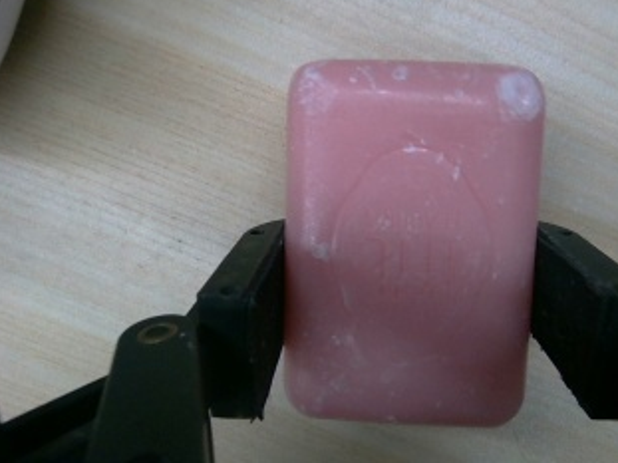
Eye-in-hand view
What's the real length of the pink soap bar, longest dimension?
Roughly 68 millimetres.
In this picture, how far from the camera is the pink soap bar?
Roughly 76 millimetres.
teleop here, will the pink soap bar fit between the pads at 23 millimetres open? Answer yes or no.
No.
